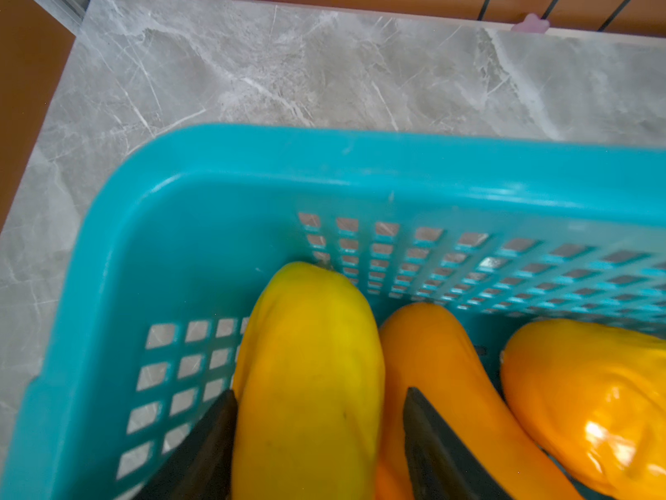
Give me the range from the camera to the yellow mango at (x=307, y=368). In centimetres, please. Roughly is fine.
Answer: 7 centimetres.
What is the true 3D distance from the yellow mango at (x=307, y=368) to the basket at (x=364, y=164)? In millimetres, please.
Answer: 49 millimetres.
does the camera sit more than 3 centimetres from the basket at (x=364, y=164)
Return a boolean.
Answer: True
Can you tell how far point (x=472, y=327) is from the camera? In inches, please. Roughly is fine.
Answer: 6 inches.
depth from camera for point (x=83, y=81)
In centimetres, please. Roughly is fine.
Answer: 21 centimetres.
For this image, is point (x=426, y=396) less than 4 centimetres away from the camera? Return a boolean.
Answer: False
